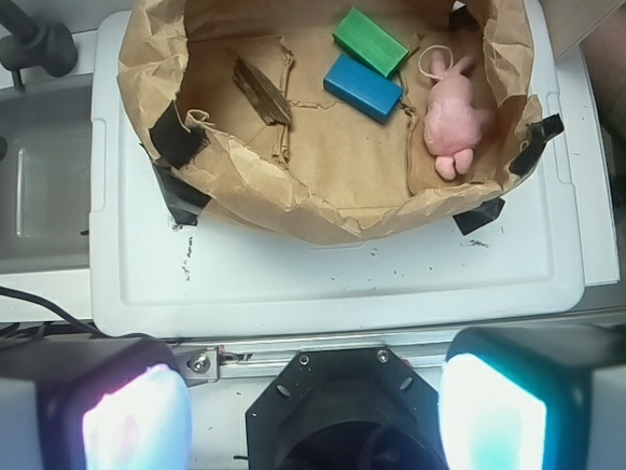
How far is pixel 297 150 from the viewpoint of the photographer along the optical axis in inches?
11.74

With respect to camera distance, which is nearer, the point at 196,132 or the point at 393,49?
the point at 196,132

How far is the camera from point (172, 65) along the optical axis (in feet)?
0.647

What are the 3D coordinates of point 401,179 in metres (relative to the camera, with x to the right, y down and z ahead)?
(0.074, -0.046, 0.299)

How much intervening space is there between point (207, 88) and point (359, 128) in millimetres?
135

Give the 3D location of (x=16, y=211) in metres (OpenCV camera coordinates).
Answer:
(-0.327, -0.026, 0.362)

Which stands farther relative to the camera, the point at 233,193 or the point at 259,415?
the point at 259,415

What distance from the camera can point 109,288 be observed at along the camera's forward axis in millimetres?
286

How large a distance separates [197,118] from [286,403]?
20.3 centimetres

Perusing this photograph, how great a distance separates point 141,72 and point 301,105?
0.143 m

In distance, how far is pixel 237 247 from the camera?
29.1 cm

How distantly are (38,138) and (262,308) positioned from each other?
0.325 meters

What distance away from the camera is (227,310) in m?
0.286

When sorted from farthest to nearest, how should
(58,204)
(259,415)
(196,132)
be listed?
(58,204) → (259,415) → (196,132)

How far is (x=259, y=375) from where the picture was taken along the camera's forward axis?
279 millimetres

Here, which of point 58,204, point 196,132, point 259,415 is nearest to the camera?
point 196,132

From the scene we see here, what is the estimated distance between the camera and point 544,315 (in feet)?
0.963

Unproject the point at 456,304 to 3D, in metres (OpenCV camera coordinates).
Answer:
(0.116, 0.056, 0.289)

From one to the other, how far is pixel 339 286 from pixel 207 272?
109 mm

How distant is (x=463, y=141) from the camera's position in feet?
0.876

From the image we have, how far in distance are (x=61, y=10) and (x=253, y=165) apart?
297 millimetres

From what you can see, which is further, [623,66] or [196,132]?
[623,66]

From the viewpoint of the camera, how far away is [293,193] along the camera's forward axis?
0.169 m
